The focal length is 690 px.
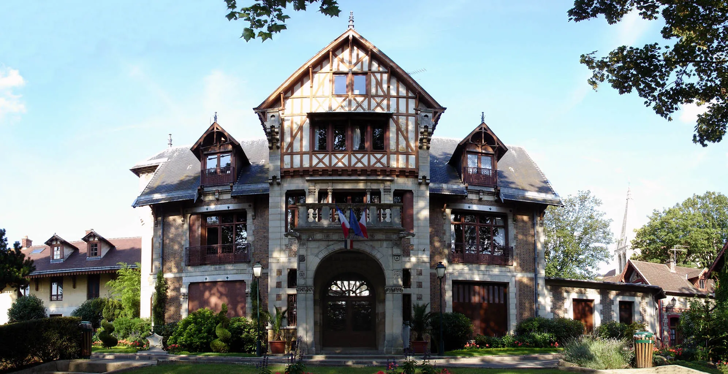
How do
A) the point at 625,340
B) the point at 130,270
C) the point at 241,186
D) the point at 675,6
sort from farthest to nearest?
the point at 130,270 > the point at 241,186 > the point at 625,340 > the point at 675,6

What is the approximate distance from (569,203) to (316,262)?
29.2 metres

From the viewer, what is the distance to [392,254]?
2511 cm

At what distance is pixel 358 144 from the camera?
27.6 meters

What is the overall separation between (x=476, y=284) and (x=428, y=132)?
724 centimetres

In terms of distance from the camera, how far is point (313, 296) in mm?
25641

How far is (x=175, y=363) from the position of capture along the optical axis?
66.8ft

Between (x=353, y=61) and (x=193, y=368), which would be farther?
(x=353, y=61)

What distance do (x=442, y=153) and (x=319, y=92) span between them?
7.97 m

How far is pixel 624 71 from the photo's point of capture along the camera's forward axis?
17.6 meters

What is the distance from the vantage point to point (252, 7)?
12.5 metres

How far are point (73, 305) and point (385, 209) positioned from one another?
23.0 meters

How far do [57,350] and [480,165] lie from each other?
18643 millimetres

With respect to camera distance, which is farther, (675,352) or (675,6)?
(675,352)

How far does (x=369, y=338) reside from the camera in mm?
27469

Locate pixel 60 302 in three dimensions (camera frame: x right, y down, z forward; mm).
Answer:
(-17292, 6611, 39562)

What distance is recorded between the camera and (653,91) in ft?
58.3

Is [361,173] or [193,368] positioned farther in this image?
[361,173]

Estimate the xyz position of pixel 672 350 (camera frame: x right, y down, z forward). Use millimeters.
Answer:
(10408, 5521, 23391)

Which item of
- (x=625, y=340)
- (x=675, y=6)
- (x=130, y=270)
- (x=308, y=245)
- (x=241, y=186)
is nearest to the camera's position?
(x=675, y=6)

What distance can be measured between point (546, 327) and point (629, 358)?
10.7 metres

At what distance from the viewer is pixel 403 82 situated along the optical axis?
28062 millimetres

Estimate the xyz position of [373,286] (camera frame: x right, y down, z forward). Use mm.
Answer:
(384, 3967, 27562)
